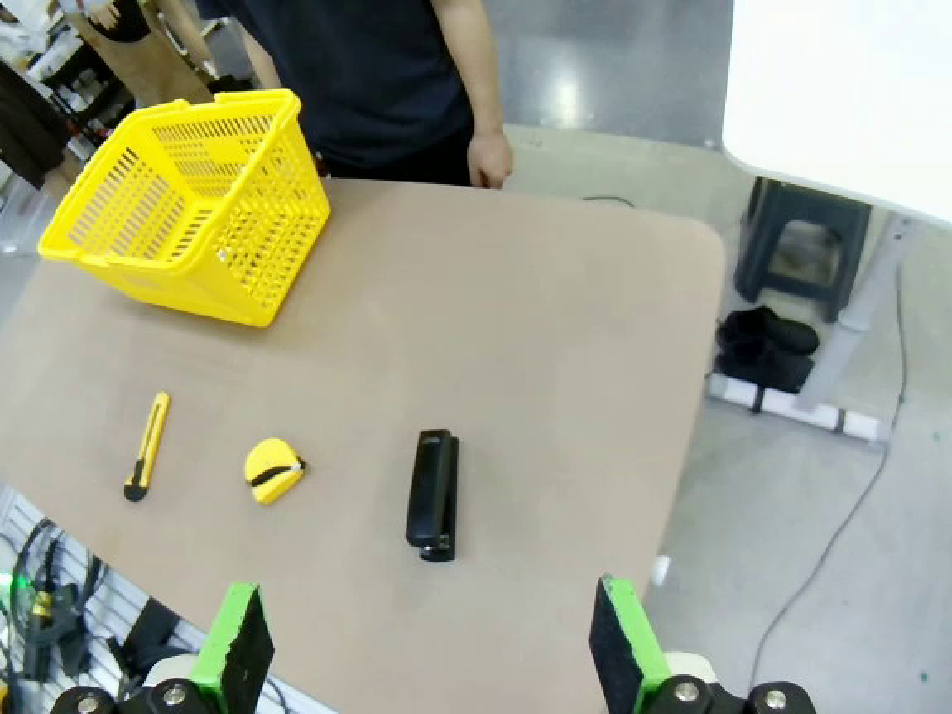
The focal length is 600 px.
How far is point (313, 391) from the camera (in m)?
0.66
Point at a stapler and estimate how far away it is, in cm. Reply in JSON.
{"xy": [432, 491], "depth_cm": 52.7}
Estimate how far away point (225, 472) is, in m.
0.66
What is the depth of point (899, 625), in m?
1.05
